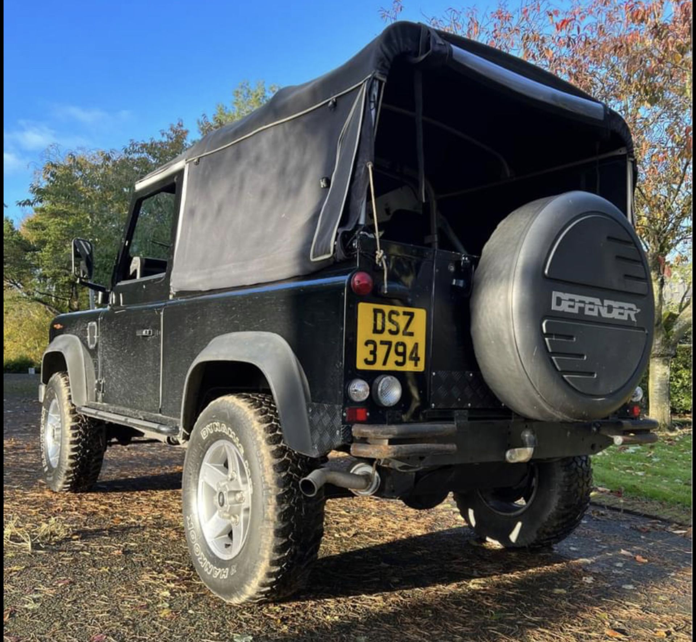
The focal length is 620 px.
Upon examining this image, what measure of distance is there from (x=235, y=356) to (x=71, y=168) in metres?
12.1

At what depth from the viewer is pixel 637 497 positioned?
18.5 feet

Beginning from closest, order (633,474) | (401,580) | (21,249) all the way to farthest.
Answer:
(401,580)
(633,474)
(21,249)

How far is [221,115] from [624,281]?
59.9ft

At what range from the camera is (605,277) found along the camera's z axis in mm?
2885

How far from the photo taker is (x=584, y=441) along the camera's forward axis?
3113mm

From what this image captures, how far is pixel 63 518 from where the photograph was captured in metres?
4.42

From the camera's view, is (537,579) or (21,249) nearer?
(537,579)

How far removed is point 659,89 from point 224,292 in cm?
693

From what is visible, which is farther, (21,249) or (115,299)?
(21,249)

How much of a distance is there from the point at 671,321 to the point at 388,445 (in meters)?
9.96

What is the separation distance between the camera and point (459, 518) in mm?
4773

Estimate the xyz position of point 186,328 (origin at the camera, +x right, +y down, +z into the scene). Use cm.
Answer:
(-96, 4, 368)

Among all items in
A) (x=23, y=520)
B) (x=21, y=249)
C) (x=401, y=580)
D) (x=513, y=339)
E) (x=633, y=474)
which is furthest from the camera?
(x=21, y=249)

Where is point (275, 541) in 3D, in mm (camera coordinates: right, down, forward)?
(-320, 969, 2740)

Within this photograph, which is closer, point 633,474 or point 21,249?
point 633,474

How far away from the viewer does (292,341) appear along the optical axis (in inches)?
112

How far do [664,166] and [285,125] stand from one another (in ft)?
23.0

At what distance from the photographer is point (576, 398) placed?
270 centimetres

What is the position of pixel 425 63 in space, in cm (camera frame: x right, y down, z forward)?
(34, -112, 271)

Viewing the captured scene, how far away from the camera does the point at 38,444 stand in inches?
312

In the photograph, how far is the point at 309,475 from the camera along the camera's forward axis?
2.64 m

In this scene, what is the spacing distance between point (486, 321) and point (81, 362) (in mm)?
3569
